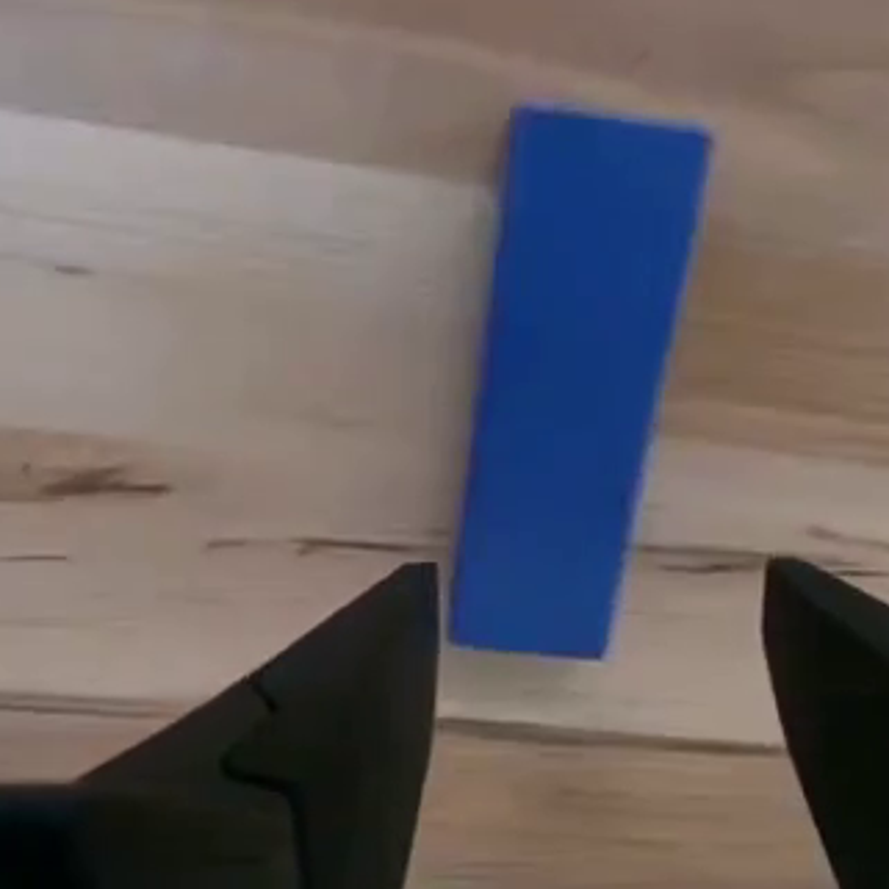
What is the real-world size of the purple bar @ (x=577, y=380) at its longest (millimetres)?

around 83 mm

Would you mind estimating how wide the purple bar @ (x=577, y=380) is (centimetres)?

around 2.6 cm

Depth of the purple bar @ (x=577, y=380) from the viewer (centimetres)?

around 13.0 cm

